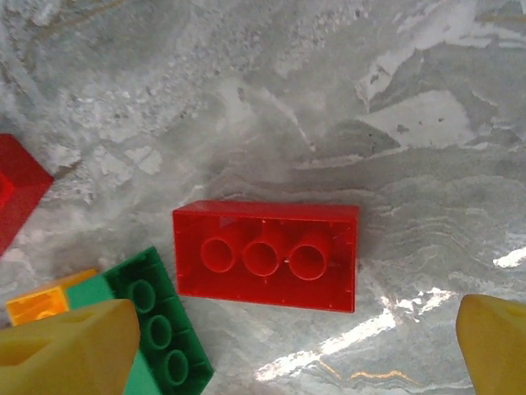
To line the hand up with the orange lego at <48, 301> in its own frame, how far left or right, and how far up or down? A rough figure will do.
104 millimetres to the left; 37 millimetres down
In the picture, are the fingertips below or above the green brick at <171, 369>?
above
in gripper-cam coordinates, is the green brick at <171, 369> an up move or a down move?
down
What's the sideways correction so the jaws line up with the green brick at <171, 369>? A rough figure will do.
50 millimetres to the left
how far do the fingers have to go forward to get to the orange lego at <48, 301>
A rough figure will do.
43 millimetres
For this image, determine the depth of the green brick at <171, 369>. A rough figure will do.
141 millimetres
